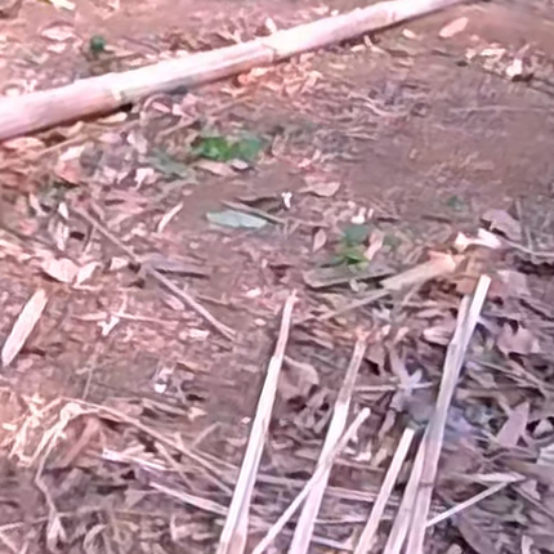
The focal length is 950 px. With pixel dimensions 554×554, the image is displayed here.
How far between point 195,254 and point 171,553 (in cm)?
62.2

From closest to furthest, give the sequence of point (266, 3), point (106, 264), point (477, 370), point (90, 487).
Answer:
point (90, 487) → point (477, 370) → point (106, 264) → point (266, 3)

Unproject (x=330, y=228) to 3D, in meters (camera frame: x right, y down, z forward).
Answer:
(0.088, -0.079, 1.558)

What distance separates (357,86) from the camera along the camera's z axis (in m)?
2.124

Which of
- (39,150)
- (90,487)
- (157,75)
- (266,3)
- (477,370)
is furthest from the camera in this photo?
(266,3)

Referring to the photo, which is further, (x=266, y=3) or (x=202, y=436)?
(x=266, y=3)

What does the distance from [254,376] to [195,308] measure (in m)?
0.178

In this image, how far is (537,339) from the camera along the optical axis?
4.244 feet

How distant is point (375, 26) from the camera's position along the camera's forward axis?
2.511 meters

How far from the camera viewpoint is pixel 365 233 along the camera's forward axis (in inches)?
60.51

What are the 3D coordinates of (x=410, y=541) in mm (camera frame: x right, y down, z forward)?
(134, 265, 947)

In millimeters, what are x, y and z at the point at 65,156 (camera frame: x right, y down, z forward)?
(-383, -218, 1755)

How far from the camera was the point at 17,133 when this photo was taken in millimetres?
1823

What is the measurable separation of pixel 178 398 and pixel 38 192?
623 millimetres

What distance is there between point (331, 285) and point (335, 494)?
441 mm

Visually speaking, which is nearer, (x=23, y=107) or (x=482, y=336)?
(x=482, y=336)

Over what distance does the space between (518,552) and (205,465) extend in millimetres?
341

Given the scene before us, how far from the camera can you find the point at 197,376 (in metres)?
1.201

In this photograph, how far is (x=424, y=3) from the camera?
9.051 feet

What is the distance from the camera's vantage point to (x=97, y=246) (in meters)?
1.478

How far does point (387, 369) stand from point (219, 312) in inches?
10.47

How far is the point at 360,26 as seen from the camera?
2508 mm

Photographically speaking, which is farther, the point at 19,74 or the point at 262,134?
the point at 19,74
